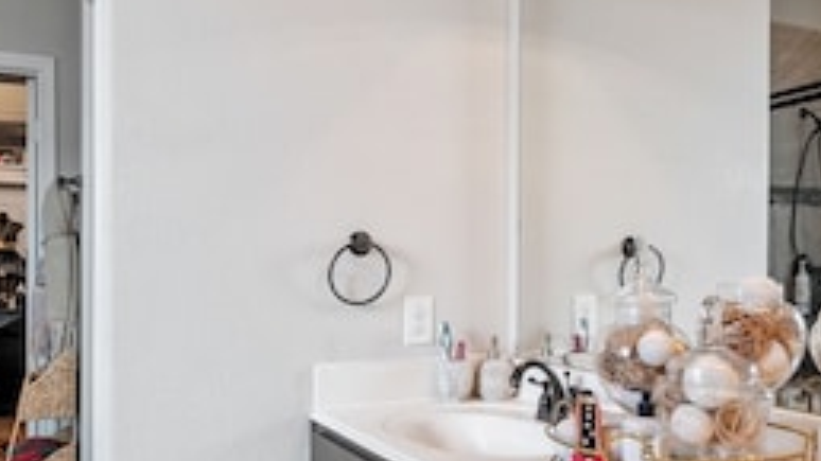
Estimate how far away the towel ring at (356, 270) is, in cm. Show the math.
Opposite edges: (359, 230), (359, 308)
Actual size ≈ 18.9 cm
Size in pixels = 308 − 230 = 78 px
Focal length ≈ 840 px
Distance from the camera = focal length × actual size ÷ size in pixels = 840 × 18.9 ÷ 78 = 203.5 cm
